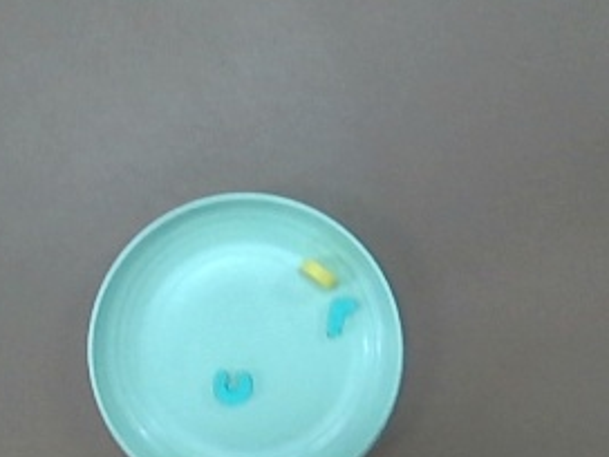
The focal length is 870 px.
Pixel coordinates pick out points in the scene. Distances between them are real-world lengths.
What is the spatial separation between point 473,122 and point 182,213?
199mm

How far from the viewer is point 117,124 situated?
55.8 centimetres

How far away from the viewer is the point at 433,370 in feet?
1.885

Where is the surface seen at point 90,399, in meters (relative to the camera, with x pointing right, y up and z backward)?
(-0.140, -0.112, -0.557)

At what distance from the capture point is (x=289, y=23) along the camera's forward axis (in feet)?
1.861

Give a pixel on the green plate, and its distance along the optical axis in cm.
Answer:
(189, 316), 55.8 cm

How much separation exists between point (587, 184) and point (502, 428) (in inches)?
6.72

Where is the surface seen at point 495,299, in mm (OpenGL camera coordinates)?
(126, -47, -578)

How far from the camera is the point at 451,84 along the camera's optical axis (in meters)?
0.576

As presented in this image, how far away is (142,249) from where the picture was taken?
543 mm

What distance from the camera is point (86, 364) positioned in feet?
1.826

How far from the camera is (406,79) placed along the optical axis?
0.573 m

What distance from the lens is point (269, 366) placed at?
56.2 cm

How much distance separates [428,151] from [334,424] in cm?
18.8

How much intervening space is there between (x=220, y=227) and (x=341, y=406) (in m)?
0.140
